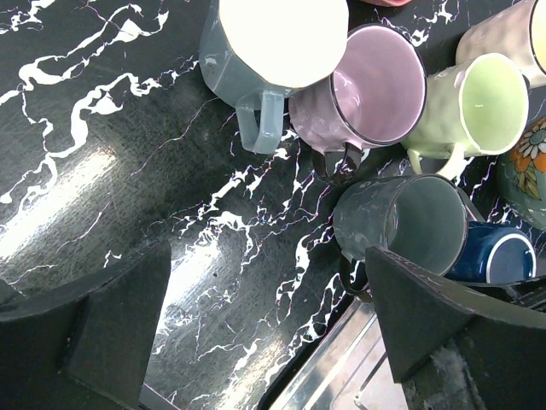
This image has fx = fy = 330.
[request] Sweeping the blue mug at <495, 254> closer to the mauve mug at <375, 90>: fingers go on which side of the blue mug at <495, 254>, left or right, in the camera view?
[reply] Right.
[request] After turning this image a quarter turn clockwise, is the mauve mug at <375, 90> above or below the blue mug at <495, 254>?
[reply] Above.
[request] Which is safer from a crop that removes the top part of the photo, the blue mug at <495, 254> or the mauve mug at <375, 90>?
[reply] The blue mug.
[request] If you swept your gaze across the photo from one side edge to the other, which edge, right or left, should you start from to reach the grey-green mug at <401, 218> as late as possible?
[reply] Left.
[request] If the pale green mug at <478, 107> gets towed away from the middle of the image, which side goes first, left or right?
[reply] Right.
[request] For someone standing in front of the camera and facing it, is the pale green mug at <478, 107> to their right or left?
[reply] Left.
